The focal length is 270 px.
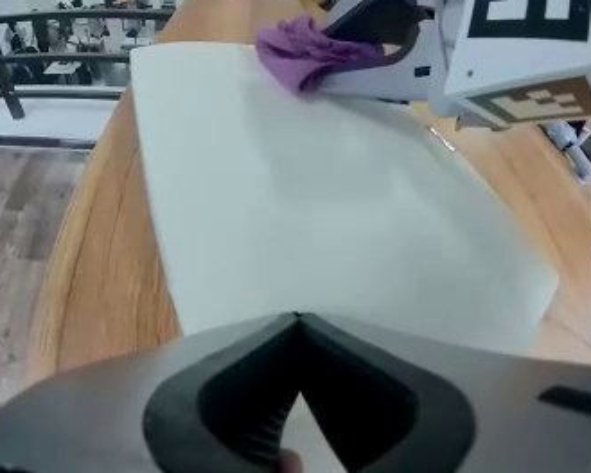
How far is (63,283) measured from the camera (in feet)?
0.477

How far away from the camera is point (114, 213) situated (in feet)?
0.574

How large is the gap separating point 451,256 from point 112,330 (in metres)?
0.205

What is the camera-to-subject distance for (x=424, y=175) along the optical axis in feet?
0.582

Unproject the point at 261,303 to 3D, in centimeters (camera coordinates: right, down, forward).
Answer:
(-1.6, 3.1, 12.9)

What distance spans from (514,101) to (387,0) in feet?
0.395

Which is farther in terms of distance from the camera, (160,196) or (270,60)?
(270,60)

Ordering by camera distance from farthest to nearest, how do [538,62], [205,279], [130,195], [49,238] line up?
[49,238] → [130,195] → [205,279] → [538,62]

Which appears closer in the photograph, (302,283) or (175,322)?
(302,283)

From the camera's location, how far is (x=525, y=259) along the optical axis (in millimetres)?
163

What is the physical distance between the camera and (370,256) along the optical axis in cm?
14.5

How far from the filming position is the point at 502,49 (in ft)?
0.226

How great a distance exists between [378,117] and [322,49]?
0.234 feet

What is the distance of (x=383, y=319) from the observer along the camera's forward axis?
137 millimetres

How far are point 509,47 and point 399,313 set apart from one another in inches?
5.11

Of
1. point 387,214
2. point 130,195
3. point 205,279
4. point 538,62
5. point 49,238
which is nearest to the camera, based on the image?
point 538,62

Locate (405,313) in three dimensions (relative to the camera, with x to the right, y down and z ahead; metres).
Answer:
(0.057, 0.042, 0.139)

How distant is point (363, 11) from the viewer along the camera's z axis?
5.82 inches

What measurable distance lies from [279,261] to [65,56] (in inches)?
50.40

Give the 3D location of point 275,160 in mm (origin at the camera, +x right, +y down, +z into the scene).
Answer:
(-12, -43, 152)

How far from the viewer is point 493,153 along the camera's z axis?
0.362m

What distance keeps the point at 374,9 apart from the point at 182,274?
0.687 feet

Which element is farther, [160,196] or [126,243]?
[126,243]
